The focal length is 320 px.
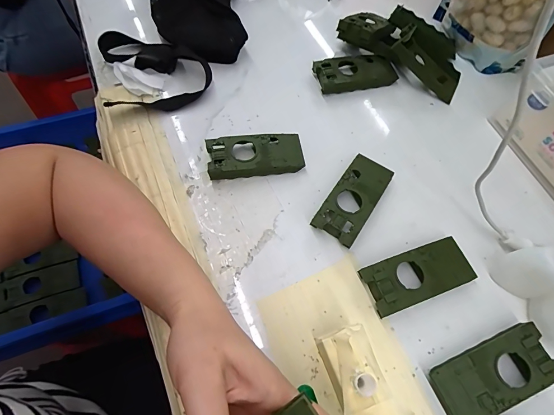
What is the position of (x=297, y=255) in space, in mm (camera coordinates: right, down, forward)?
(20, 48, 322)

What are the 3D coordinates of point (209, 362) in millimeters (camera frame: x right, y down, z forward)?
(-36, 83, 173)

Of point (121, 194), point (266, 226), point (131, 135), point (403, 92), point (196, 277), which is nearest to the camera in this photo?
point (196, 277)

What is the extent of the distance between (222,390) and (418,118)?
1.235ft

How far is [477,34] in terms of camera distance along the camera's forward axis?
42.1 centimetres

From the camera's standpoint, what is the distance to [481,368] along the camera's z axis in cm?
26.8

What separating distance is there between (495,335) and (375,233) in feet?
0.449

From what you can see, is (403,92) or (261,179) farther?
(403,92)

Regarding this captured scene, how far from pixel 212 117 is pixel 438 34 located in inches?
13.17

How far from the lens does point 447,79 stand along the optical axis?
1.378 feet

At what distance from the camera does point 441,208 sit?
35.4 cm

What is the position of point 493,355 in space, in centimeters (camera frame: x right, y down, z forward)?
(18.3, 12.6, 27.3)

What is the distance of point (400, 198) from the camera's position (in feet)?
1.164

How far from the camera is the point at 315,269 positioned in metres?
0.316

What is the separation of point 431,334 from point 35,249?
367 millimetres

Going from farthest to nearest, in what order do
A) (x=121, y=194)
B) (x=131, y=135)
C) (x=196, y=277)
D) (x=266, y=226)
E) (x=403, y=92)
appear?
(x=403, y=92) → (x=131, y=135) → (x=266, y=226) → (x=121, y=194) → (x=196, y=277)

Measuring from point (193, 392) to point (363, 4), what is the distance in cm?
57.7

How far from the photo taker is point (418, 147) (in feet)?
1.260

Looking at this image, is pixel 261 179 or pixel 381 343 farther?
pixel 261 179

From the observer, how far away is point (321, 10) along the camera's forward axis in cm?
51.6

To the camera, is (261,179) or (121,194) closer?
(121,194)

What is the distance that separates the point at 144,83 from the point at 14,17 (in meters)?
0.497

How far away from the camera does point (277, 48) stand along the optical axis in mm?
446
